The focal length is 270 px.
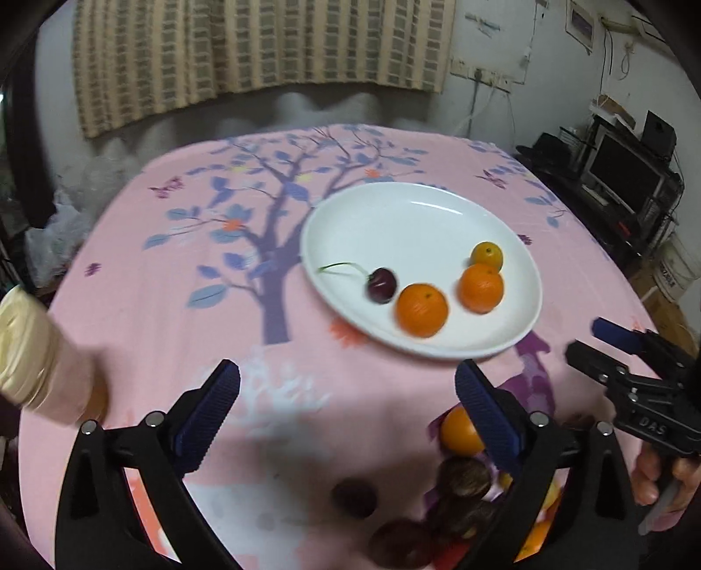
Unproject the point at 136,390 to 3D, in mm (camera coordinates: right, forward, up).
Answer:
(-180, 167, -87)

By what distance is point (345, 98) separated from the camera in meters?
0.834

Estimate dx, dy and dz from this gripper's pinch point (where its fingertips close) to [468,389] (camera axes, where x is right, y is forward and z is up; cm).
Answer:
(4.9, -3.5, -0.6)

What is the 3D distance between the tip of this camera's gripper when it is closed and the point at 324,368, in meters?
0.076

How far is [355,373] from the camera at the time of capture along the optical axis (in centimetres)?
19.9

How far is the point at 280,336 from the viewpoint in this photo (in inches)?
8.53

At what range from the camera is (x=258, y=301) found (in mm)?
238

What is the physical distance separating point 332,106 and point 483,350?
3.303 feet

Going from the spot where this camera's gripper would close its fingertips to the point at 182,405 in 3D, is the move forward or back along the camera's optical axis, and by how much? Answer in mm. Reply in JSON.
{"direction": "back", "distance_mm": 59}

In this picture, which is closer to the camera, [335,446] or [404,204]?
[335,446]

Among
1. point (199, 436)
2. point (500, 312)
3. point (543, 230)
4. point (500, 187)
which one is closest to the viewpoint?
point (199, 436)

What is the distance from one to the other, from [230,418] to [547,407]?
268 millimetres

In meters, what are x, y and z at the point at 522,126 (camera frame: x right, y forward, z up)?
(0.873, 0.943, 0.801)

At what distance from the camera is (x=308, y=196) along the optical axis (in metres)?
0.353

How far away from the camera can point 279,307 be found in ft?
0.769

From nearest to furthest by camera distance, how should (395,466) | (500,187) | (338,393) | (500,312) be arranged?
(395,466) → (338,393) → (500,312) → (500,187)

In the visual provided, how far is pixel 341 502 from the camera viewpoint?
12.6 cm

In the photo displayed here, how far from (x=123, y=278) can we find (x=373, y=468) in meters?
0.324

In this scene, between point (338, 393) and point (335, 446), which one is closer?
point (335, 446)

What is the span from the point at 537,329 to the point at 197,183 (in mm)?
520

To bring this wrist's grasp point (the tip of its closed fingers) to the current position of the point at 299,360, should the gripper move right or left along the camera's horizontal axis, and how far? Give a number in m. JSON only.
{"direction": "left", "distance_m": 0.037}

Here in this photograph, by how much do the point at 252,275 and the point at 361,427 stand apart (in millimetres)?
174

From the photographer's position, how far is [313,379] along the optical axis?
19.4 centimetres

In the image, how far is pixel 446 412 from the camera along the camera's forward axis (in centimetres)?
18.0

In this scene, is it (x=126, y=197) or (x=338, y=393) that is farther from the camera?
(x=126, y=197)

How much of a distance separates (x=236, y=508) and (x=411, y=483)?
0.398 ft

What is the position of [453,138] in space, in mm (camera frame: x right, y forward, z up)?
(275, 577, 386)
